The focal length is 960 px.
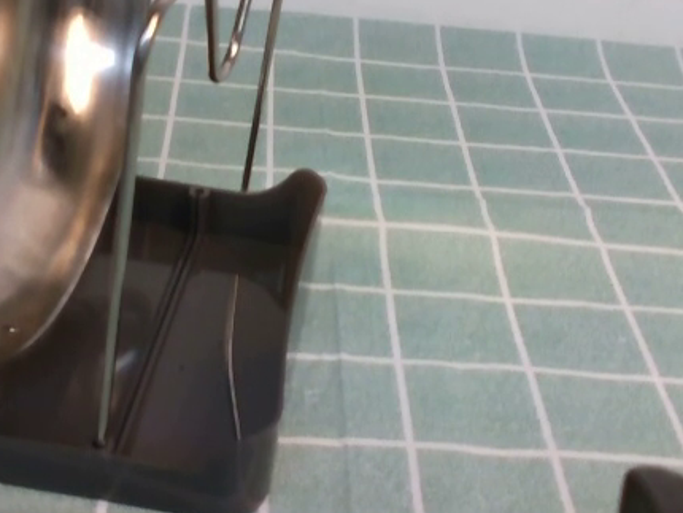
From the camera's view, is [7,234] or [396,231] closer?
[7,234]

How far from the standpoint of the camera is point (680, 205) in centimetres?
55.4

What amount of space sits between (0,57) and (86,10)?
0.124 feet

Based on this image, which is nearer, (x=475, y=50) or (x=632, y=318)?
(x=632, y=318)

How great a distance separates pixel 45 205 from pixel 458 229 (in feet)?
0.71

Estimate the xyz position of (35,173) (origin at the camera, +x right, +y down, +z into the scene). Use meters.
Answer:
(-0.117, -0.032, 0.367)

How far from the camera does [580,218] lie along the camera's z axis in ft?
1.73

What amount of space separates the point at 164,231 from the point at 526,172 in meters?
0.22

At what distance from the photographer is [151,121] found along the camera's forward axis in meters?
0.53

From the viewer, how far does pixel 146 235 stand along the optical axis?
450 millimetres

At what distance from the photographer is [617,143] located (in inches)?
23.54

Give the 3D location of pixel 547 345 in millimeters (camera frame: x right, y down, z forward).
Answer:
(93, 40, 440)

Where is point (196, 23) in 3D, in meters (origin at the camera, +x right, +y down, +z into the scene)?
(-0.094, -0.151, 0.626)

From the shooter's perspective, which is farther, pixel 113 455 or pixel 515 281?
pixel 515 281

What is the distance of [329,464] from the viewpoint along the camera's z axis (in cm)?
36.4

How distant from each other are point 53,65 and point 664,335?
0.30 m

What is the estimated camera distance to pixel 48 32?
0.36 m

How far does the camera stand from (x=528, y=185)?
0.54 meters

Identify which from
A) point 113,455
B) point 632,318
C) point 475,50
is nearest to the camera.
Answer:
point 113,455

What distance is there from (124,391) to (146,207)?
4.34 inches

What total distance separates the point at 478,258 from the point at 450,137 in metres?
0.11

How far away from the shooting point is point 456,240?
49.1 centimetres

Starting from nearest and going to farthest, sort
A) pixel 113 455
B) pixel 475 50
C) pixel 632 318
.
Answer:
pixel 113 455, pixel 632 318, pixel 475 50
